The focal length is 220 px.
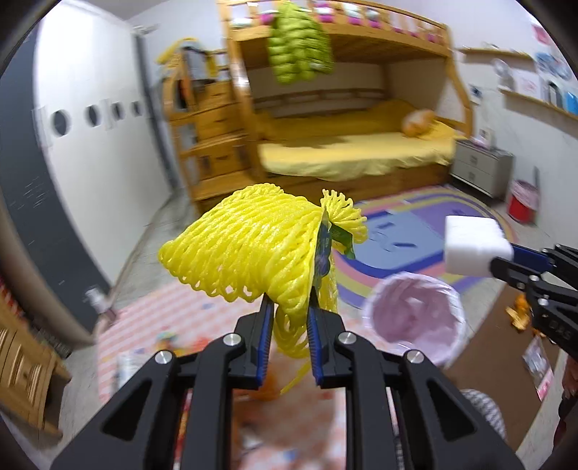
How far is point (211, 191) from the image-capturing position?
4.399 ft

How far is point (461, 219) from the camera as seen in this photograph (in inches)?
6.79

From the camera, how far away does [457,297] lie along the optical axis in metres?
0.433

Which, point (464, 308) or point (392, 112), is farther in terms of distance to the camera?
point (392, 112)

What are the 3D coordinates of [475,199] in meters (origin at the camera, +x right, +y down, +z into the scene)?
(1.489, -0.360, 1.280)

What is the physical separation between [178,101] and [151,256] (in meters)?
1.655

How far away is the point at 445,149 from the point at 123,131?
8.637ft

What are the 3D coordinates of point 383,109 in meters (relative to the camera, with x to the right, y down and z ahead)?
(1.164, -1.646, 2.167)

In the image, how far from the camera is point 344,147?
1.411 meters

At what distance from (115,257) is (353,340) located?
1570mm

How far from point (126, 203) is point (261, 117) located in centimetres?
141.7

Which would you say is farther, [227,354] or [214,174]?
[214,174]

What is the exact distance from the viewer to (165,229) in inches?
65.73

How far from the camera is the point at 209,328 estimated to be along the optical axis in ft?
1.097

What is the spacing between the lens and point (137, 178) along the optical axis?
1.525m

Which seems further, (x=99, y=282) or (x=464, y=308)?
(x=99, y=282)

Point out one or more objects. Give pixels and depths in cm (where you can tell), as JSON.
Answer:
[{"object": "checked worktop", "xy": [152, 321], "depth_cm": 35.7}, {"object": "yellow foam net", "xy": [249, 249]}]

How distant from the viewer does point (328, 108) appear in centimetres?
232.0
